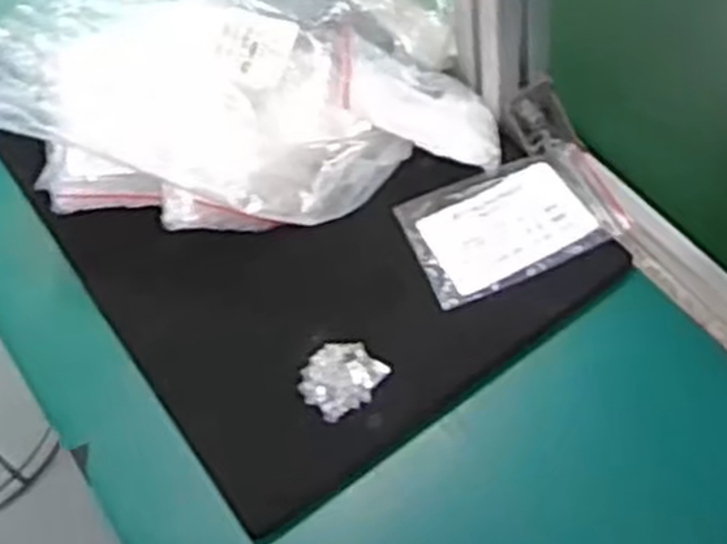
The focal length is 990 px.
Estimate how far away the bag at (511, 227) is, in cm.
57.2
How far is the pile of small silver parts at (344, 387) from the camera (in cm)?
51.8
